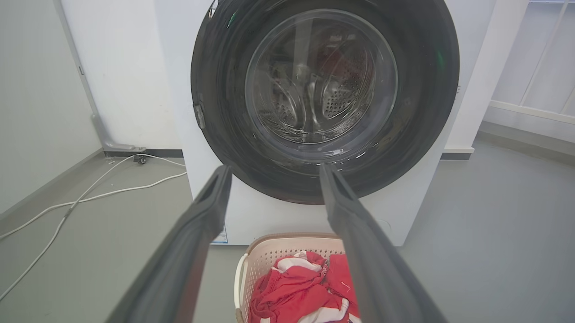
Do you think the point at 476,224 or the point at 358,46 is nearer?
the point at 358,46

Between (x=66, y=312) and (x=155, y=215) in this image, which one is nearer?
(x=66, y=312)

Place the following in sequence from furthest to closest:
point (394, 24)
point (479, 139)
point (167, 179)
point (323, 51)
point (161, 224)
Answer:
point (479, 139), point (167, 179), point (161, 224), point (323, 51), point (394, 24)

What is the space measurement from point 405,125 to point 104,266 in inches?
34.97

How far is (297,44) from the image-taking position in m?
0.422

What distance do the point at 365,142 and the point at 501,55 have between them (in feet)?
3.283

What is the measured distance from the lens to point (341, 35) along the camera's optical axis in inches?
16.01

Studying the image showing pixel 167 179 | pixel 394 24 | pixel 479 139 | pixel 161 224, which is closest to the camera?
pixel 394 24

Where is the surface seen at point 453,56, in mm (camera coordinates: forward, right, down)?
(361, 285, -167)

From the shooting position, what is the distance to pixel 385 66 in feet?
1.376

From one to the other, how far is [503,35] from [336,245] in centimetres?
116.5

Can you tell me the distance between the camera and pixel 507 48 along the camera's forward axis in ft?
3.019

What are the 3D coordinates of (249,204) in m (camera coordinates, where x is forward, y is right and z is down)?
(0.577, -0.095, 0.131)

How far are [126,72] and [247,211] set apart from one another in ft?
2.914

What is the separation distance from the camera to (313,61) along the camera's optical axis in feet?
1.462

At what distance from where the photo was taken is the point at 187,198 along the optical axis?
900 mm

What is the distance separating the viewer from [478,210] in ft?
2.743

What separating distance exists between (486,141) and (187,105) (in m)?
1.802

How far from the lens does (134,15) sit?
0.851 metres

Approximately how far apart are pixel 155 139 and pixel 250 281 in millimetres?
947

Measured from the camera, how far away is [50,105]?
83.7 centimetres

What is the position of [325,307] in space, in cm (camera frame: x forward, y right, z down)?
(46.9, 8.7, 33.2)
